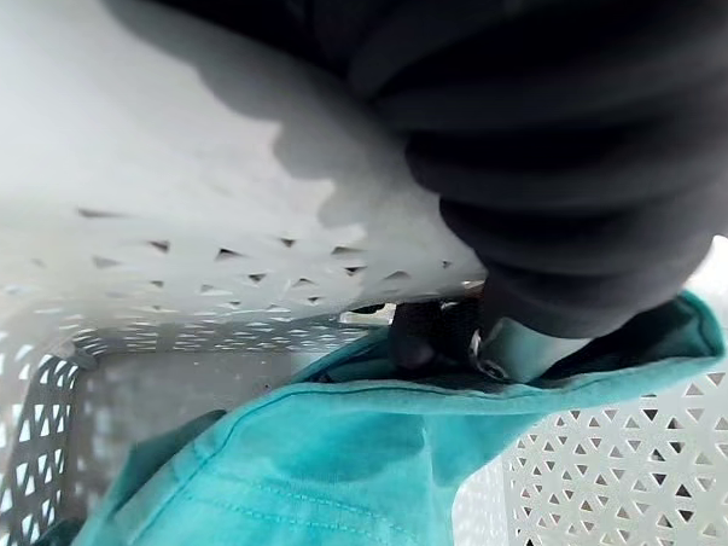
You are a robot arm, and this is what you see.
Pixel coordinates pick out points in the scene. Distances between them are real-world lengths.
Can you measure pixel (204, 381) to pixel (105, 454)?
2.2 in

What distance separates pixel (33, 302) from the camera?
4.0 in

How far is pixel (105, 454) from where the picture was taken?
7.3 in

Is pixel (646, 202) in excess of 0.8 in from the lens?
yes

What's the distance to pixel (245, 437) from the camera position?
4.2 in

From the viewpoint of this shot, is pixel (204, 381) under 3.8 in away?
no

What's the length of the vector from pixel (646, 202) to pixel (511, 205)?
0.7 in

